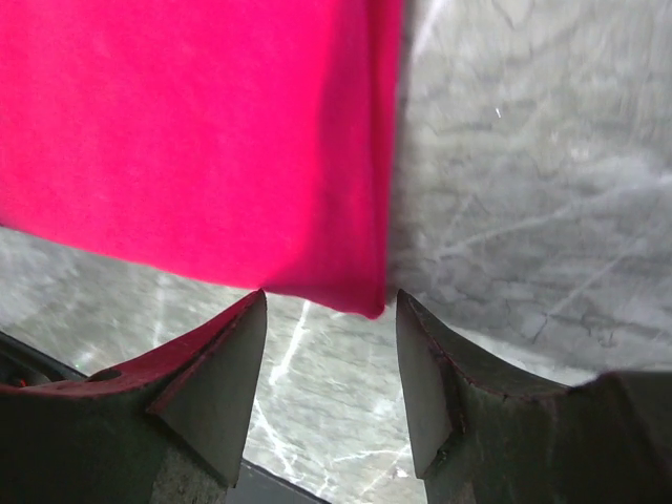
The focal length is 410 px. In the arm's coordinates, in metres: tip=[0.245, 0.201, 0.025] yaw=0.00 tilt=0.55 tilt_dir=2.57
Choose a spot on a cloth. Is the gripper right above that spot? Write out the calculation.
Cloth: at (200, 139)
Where the gripper would land: (334, 295)
Gap right in the image ~ -0.047 m
Gap up in the image ~ 0.053 m
Image right, in the arm's axes = (cos(yaw), sin(yaw)) = (cos(0.00), sin(0.00)) = (1.000, 0.000)
Image up, in the arm's axes = (-sin(yaw), cos(yaw)) = (0.000, 1.000)
Move = gap right * image right + gap up * image up = -0.047 * (1.000, 0.000) + 0.053 * (0.000, 1.000) = (-0.047, 0.053) m
Target = tip + move = (0.245, 0.201) + (-0.047, 0.053) = (0.198, 0.254) m
Distance to move = sqrt((-0.047)**2 + 0.053**2) = 0.071 m
Lined up (within 0.02 m)? 0.071 >= 0.02, so no
